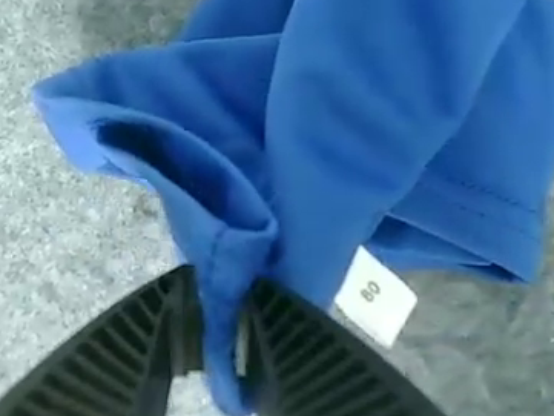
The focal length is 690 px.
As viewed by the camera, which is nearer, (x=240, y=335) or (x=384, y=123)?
(x=240, y=335)

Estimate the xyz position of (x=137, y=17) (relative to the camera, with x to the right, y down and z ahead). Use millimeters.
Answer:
(-41, -56, 201)

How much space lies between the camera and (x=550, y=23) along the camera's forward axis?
0.593 ft

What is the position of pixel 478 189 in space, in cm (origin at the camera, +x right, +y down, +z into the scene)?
(5.4, -0.5, 18.9)

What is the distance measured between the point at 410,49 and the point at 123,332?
8.3 centimetres

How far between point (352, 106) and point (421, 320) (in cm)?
10.6

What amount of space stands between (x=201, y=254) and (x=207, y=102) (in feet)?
0.14

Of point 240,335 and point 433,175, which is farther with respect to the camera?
point 433,175

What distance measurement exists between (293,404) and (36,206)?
148 millimetres

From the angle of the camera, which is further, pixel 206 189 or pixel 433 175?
pixel 433 175

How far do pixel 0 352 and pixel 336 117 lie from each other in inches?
6.12

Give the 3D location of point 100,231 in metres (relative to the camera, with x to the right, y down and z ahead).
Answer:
(-0.057, 0.007, 0.222)

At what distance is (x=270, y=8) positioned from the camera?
174 mm

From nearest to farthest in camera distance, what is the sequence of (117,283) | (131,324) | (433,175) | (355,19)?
(131,324)
(355,19)
(433,175)
(117,283)

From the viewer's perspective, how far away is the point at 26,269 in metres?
0.23

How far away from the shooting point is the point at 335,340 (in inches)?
4.36

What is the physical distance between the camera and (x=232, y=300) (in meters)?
0.13

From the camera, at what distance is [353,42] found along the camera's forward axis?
0.14 m

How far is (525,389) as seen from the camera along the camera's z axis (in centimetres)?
23.7

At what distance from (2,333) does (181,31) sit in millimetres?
120

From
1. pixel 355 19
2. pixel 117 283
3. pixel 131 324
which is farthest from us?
pixel 117 283

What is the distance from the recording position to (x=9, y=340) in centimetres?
23.5

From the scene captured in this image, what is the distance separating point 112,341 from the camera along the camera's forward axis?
0.11 m
